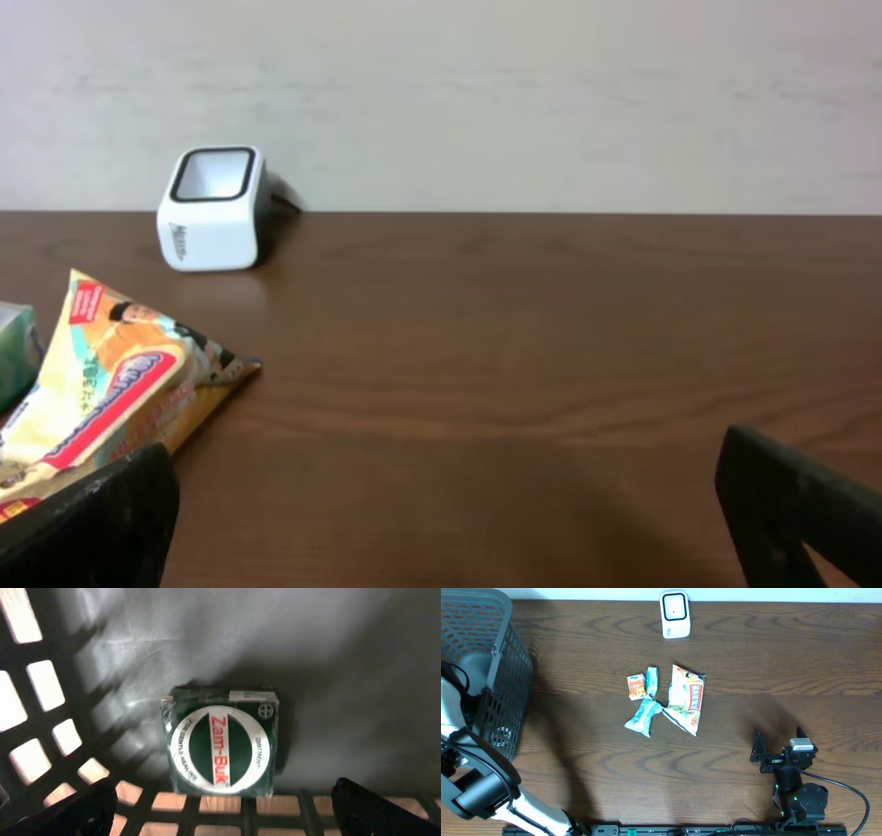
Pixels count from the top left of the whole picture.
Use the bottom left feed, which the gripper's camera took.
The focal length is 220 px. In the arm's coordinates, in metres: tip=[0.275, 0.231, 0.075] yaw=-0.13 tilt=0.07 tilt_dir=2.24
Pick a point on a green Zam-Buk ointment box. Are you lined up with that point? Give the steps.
Green Zam-Buk ointment box: pixel (222, 741)
Where the gripper would land: (223, 749)
Gap right in the image ≈ -0.001 m
Gap up in the image ≈ 0.005 m
Image right, in the arm's axes = (cos(yaw), sin(yaw)) = (cos(-0.13), sin(-0.13)) = (0.992, -0.130)
Image up, in the arm's axes = (-sin(yaw), cos(yaw)) = (0.130, 0.992)
Move = gap right × image right + gap up × image up = -0.001 × (0.992, -0.130) + 0.005 × (0.130, 0.992) = (0.000, 0.005) m
New position = tip + move = (0.275, 0.231) + (0.000, 0.005) = (0.275, 0.236) m
Length of the move = √(0.000² + 0.005²) = 0.005 m
Lined up (within 0.02 m)? 0.005 < 0.02, so yes
